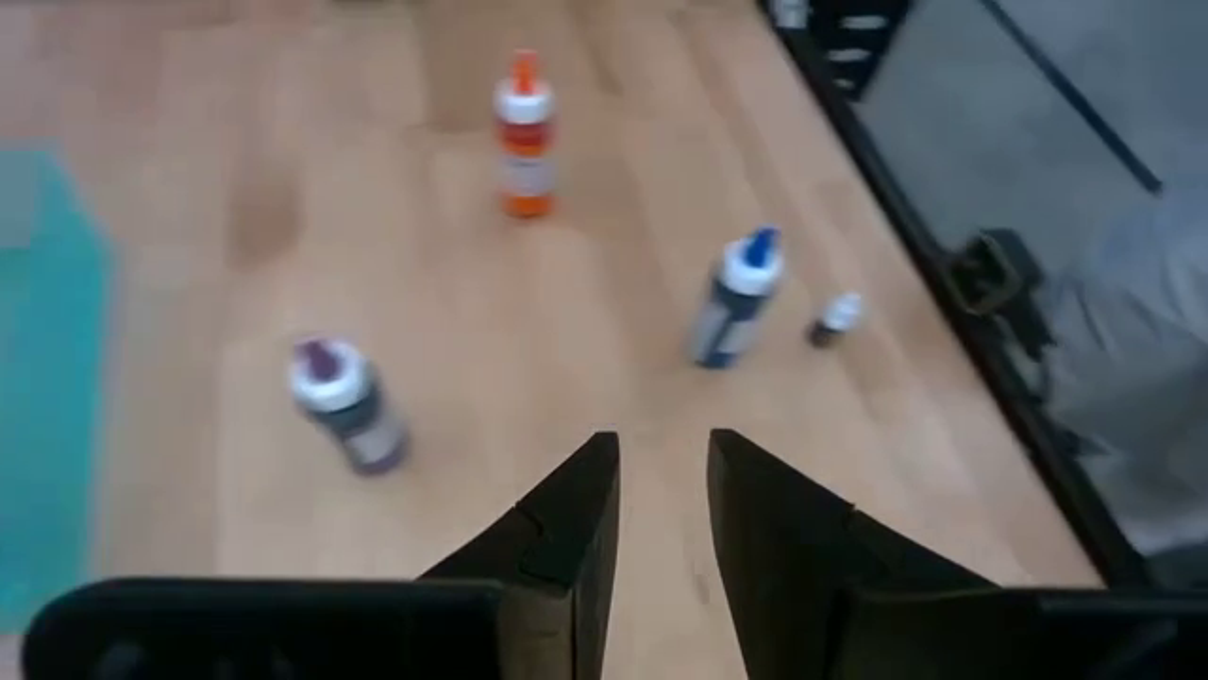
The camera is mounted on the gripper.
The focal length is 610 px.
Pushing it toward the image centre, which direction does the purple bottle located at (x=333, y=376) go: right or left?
right

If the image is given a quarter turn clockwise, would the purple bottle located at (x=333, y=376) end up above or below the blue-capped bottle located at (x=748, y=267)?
above

